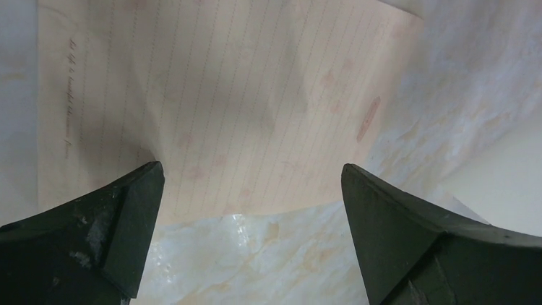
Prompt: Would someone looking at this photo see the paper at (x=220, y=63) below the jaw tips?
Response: no

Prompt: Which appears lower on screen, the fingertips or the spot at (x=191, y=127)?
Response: the fingertips

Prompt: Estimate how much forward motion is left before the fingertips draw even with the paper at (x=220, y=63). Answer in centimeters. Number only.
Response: 3.5

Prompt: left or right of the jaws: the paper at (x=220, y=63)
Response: left

